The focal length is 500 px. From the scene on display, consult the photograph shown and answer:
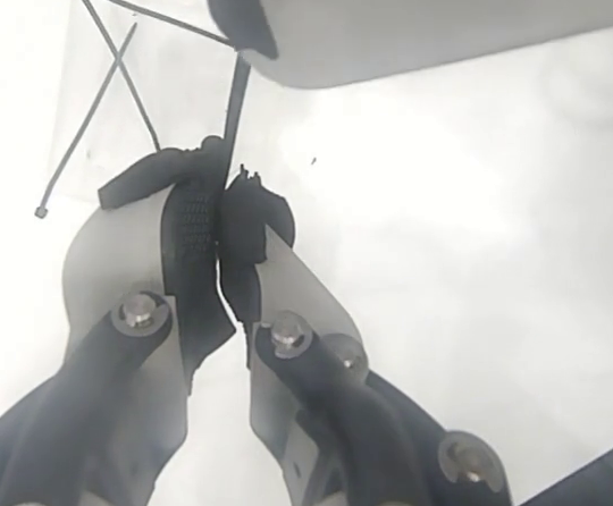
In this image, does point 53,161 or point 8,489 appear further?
point 53,161

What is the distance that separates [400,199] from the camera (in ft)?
0.836

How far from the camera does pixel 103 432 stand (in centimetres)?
7.5

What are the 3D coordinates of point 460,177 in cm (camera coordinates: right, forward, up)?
(7.0, 25.3, 3.8)

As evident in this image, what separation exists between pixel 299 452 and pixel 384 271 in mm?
186

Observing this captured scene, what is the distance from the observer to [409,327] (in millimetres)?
281

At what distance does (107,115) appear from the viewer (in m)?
0.228

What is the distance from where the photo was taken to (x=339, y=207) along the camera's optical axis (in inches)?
10.01

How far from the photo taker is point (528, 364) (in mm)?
294

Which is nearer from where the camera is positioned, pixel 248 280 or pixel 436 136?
pixel 248 280

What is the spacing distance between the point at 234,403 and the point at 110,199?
8.67 inches

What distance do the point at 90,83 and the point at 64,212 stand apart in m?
0.069

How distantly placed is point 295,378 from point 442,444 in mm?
23

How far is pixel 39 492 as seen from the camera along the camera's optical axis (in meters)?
0.063

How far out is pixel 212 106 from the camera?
23.0cm

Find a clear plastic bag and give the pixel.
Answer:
[92,83]

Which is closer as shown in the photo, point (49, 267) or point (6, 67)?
point (6, 67)

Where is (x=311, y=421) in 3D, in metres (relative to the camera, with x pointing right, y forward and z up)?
(0.000, 0.084, -0.026)
